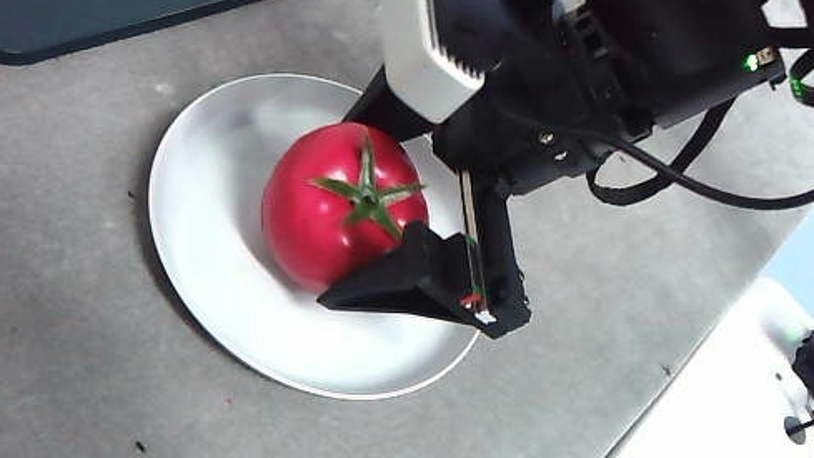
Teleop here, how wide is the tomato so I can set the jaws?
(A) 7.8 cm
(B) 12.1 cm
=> A
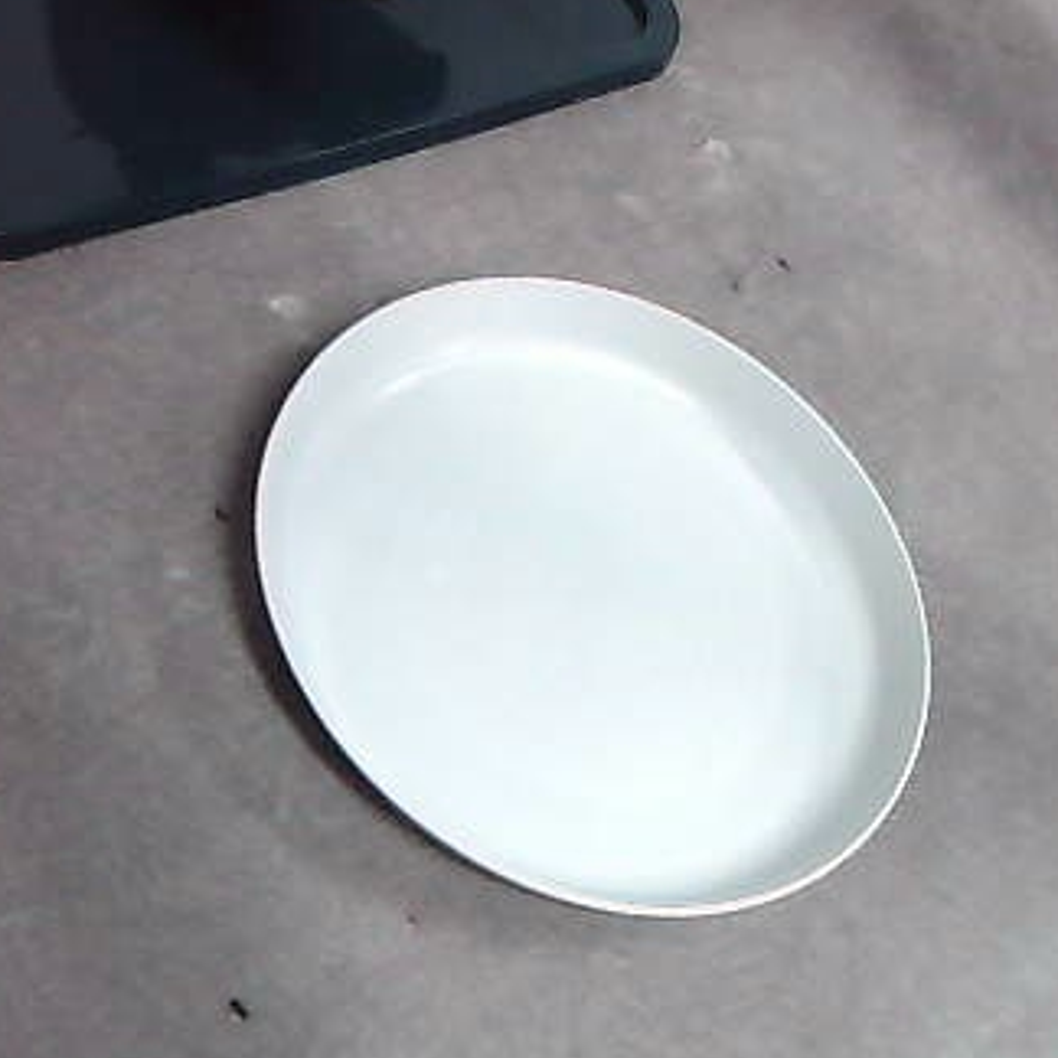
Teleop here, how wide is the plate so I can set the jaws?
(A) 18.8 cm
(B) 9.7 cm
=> A
